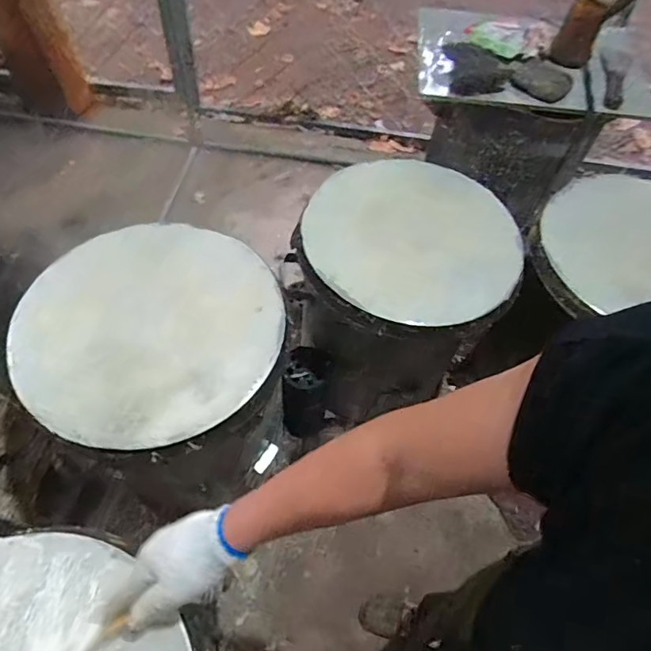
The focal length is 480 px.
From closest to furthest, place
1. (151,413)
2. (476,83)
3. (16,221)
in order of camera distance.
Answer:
1. (151,413)
2. (476,83)
3. (16,221)

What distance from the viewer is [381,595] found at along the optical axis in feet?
4.147

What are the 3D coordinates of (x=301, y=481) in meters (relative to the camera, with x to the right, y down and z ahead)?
(-0.022, 0.142, 0.437)

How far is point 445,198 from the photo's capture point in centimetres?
95.3

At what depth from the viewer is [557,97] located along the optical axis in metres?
0.962

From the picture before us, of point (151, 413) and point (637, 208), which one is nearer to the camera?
point (151, 413)

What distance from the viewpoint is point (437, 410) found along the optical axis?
0.367m

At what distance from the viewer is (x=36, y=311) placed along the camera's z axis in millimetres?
716

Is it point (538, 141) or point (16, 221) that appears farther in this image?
point (16, 221)

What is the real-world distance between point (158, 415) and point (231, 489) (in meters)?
0.471

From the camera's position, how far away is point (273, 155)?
2.210m

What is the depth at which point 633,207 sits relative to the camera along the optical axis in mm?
1005

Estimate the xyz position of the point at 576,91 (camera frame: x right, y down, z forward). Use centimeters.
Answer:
(50.2, -46.8, 96.4)

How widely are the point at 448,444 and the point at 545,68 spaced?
38.90 inches

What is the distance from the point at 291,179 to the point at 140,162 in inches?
26.04

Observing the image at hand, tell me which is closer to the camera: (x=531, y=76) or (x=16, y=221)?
(x=531, y=76)

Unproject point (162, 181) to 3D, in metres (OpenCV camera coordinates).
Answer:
(-0.714, -0.630, 2.124)

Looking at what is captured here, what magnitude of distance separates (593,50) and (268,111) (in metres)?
1.810

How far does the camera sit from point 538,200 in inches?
45.14

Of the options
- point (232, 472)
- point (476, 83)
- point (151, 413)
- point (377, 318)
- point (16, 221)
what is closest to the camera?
point (151, 413)

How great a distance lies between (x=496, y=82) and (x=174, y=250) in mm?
723

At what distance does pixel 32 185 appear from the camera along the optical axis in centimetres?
207.1

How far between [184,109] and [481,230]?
6.673ft
